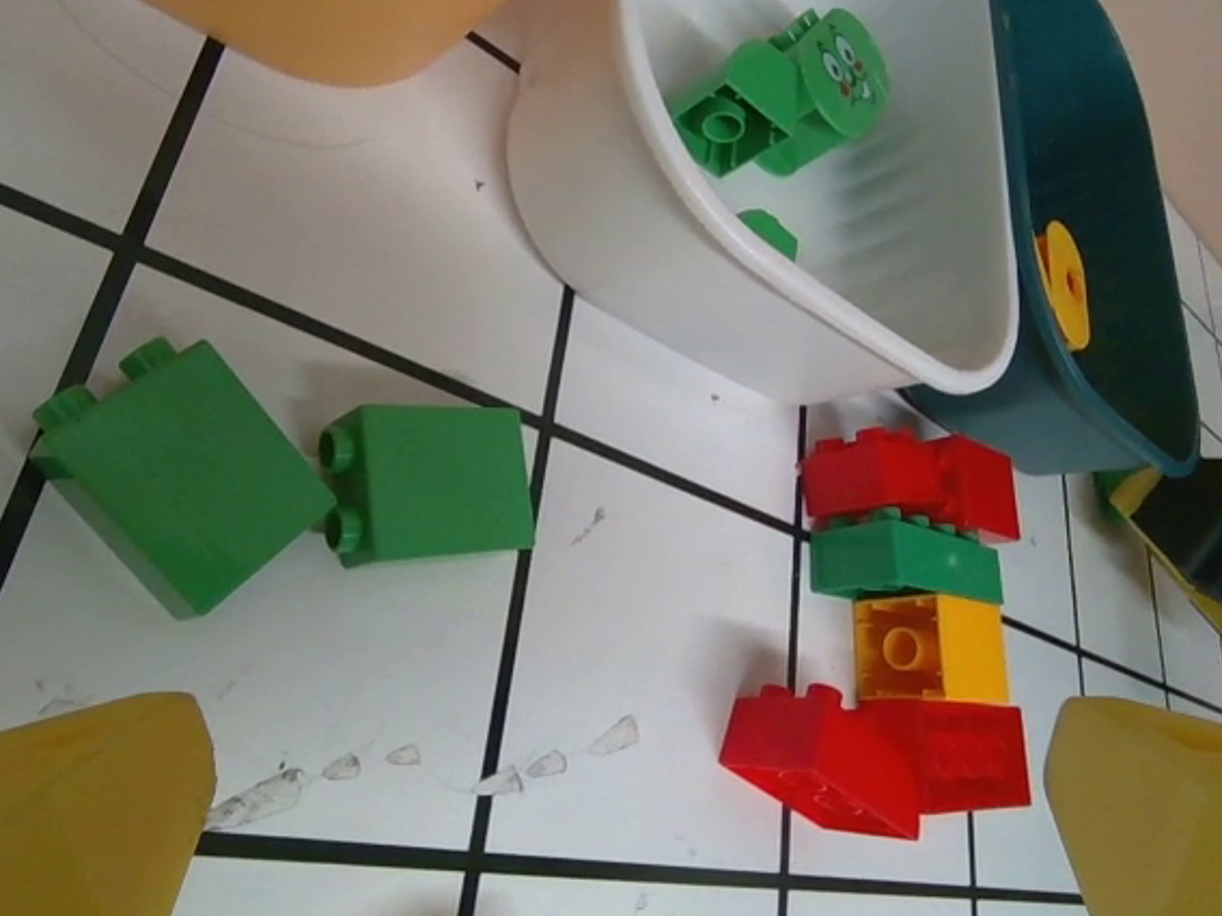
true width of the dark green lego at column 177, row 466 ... 0.033 m
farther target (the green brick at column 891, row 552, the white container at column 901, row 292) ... the white container
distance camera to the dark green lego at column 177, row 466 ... 0.144 m
